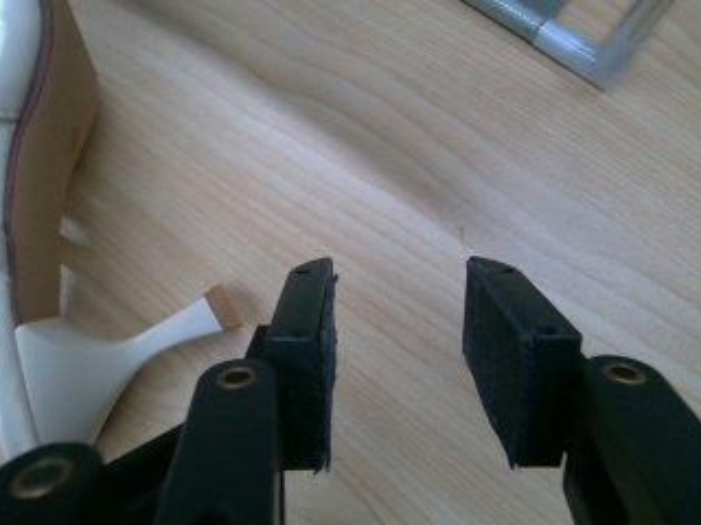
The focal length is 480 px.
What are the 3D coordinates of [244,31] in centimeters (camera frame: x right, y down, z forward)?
(-4.3, -9.5, 19.5)

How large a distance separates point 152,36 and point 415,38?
4.24 inches

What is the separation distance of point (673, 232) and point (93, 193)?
220mm

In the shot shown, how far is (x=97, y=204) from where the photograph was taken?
179mm

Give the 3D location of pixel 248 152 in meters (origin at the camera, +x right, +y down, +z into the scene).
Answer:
(-0.039, -0.043, 0.184)

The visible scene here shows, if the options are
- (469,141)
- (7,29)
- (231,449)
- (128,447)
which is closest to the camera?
(231,449)

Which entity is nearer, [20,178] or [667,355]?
[20,178]

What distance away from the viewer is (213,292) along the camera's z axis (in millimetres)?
153

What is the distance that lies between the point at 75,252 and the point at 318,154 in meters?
0.097

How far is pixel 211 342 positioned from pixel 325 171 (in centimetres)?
7.5

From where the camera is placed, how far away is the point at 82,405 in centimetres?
13.2

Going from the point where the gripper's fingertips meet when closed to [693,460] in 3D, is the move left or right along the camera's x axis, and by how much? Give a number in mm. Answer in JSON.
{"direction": "right", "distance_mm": 27}

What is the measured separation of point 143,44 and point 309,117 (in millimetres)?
76

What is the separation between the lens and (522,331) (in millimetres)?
73

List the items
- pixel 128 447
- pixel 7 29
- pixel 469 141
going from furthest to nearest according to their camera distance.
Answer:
1. pixel 469 141
2. pixel 128 447
3. pixel 7 29

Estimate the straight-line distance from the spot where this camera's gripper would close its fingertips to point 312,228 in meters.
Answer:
0.073

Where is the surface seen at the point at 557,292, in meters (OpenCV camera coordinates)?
(0.076, 0.011, 0.172)

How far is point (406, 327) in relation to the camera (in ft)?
0.555

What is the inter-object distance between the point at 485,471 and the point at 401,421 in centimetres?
3.2

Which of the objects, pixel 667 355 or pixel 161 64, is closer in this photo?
pixel 667 355

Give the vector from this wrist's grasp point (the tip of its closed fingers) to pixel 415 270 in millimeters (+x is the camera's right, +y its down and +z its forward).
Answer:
(13, -6, 62)

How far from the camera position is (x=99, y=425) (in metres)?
0.142

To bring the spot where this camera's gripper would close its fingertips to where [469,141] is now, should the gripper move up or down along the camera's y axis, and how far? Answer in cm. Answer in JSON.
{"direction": "up", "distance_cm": 5.6}

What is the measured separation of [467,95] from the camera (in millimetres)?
189

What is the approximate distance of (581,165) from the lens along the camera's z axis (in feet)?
0.600

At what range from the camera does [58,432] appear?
0.126 metres

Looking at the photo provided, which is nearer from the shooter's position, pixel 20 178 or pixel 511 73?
pixel 20 178
